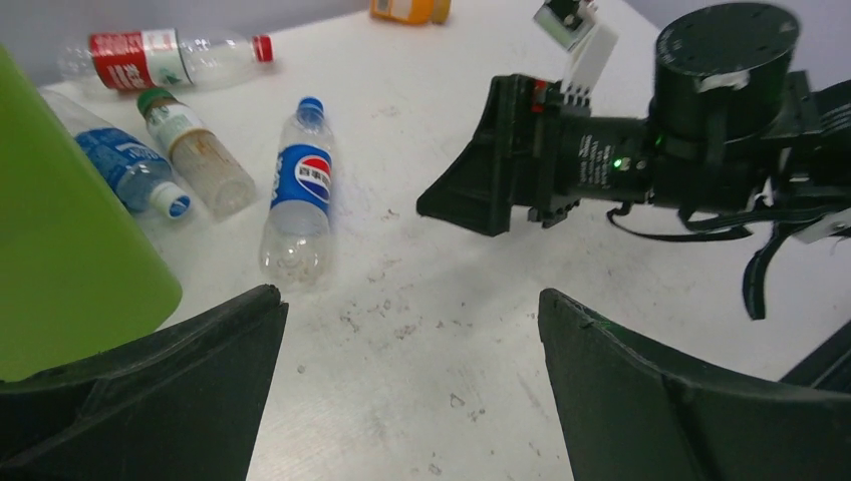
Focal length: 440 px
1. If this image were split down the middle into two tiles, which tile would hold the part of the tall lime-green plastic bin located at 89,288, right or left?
left
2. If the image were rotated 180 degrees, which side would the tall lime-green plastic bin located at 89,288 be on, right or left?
right
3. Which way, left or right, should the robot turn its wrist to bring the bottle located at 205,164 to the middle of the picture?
left
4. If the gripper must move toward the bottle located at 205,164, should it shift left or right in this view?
left
